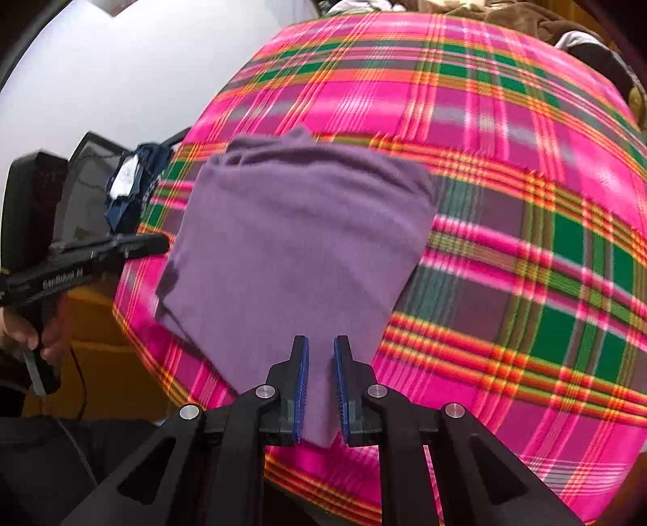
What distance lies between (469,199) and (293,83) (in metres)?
0.281

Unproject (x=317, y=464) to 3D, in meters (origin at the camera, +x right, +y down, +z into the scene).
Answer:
(-0.004, 0.142, 0.151)

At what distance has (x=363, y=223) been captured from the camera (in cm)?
14.1

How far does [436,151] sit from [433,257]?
0.310ft

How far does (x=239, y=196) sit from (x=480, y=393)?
21.8cm

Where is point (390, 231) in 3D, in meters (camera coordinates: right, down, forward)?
(0.039, -0.027, 0.139)

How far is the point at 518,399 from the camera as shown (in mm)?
114

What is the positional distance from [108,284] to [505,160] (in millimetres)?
1073

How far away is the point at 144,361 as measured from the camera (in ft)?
0.822

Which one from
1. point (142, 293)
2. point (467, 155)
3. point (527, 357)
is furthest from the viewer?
point (142, 293)

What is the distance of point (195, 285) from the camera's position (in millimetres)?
185

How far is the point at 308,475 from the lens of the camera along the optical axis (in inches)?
5.94

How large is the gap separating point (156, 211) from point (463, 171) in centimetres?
39.6

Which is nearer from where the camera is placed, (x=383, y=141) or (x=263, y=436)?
(x=263, y=436)

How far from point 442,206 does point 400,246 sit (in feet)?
0.199

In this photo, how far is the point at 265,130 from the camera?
0.835ft

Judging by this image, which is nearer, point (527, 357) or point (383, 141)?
point (527, 357)

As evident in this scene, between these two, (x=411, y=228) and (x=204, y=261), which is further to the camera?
(x=204, y=261)

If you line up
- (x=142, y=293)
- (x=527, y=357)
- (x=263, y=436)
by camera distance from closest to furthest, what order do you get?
(x=263, y=436)
(x=527, y=357)
(x=142, y=293)

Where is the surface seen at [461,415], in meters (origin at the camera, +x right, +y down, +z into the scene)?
(0.044, 0.044, 0.061)

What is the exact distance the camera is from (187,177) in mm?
295

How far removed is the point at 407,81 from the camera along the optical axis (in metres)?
0.204

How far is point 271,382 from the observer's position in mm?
86
